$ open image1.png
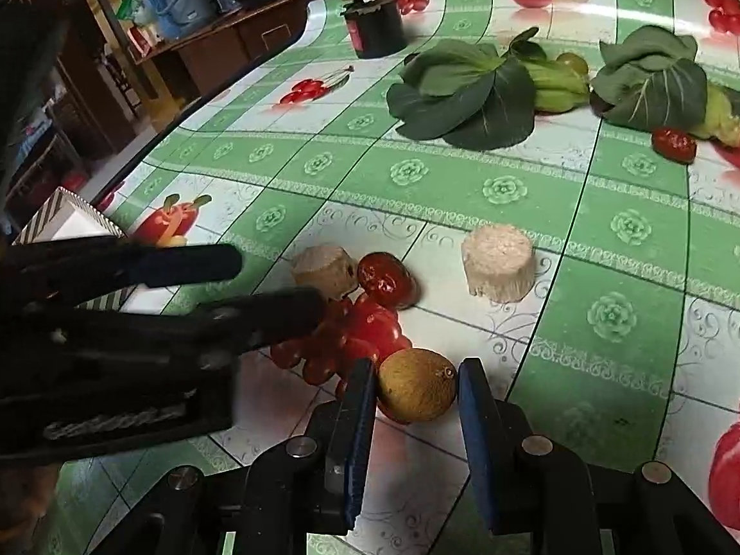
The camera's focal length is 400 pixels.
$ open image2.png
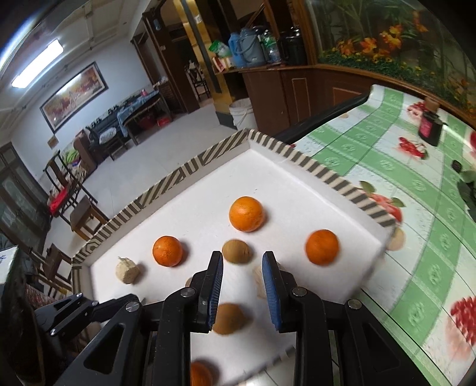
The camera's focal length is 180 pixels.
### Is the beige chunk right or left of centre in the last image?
left

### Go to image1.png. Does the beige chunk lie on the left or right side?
right

